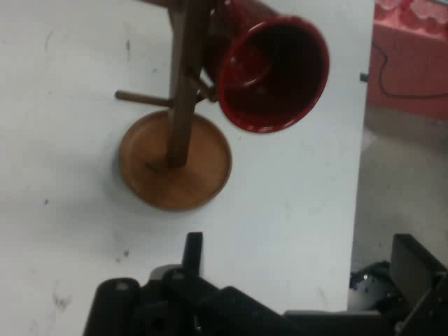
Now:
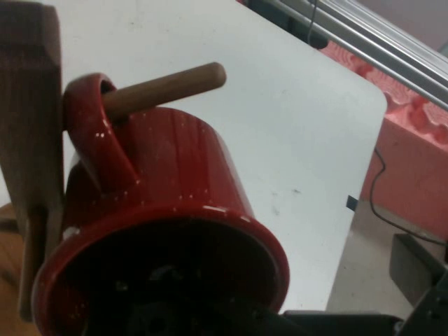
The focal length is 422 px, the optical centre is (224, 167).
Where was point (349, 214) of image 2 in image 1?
[364, 85]
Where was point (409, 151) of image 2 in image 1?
[408, 49]
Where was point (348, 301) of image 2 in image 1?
[386, 192]
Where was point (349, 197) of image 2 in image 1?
[361, 73]
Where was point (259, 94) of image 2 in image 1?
hidden
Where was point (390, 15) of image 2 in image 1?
out of view
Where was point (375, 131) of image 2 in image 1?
[369, 22]
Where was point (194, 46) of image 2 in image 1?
out of view
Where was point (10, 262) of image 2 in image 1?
[149, 155]
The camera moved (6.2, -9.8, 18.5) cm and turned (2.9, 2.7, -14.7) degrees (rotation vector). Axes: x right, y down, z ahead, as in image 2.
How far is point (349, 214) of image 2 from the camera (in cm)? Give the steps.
Same point in image 1: (364, 85)
Lens distortion: small
Without the rotation = (364, 85) rotated by (-2.9, -2.7, 14.7) degrees = (355, 143)
Disparity in y = 143 - 214 = -71 px
Pixels from centre = 143 - 167 = -24 px
Depth = (focal length × move down - pixels from centre × move ahead) / disparity = (422 × (-9.8) - (-24) × 18.5) / (-71) = (-4135.6 - (-444)) / (-71) = -3691.6 / (-71) = 52.0 cm
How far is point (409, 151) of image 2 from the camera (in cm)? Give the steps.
Same point in image 1: (408, 49)
Lens distortion: small
Without the rotation = (408, 49) rotated by (-2.9, -2.7, 14.7) degrees = (404, 120)
Disparity in y = 120 - 151 = -31 px
Pixels from centre = 120 - 167 = -47 px
Depth = (focal length × move down - pixels from centre × move ahead) / disparity = (422 × (-9.8) - (-47) × 18.5) / (-31) = (-4135.6 - (-869.5)) / (-31) = -3266.1 / (-31) = 105.4 cm
